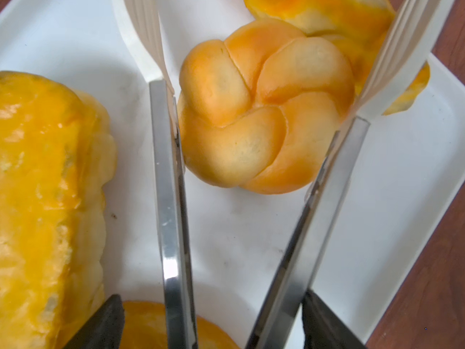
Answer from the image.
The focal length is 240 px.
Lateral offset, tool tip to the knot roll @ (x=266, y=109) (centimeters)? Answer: Something like 2.4 cm right.
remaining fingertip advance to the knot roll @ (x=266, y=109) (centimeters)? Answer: 5.6 cm ahead.
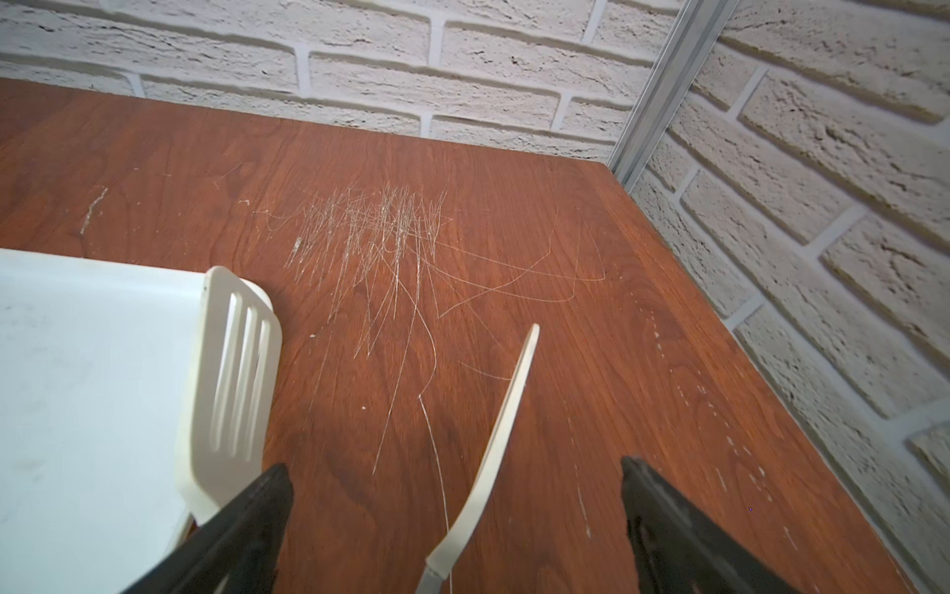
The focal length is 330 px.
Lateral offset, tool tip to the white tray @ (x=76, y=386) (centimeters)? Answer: Something like 17.4 cm left.
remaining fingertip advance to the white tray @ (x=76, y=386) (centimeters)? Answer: 5.3 cm ahead.
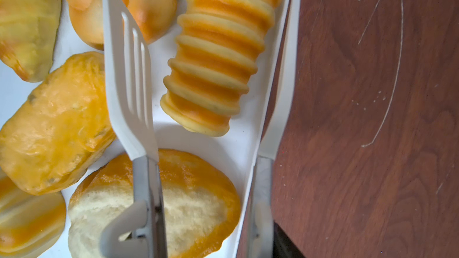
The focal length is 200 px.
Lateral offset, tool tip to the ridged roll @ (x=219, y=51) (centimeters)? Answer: Something like 0.6 cm right.
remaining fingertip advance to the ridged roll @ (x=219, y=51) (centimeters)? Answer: 7.1 cm ahead.
